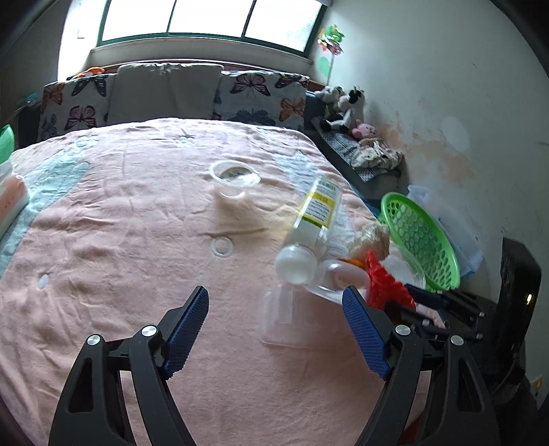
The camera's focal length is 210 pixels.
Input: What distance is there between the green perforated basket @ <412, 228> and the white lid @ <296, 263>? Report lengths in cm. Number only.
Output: 46.5
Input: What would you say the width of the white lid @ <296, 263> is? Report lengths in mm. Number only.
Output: 39
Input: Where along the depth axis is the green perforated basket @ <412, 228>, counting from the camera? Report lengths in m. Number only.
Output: 0.488
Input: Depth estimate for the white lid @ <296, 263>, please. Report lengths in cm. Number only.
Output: 19.5
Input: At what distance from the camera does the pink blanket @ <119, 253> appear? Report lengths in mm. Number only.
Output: 181
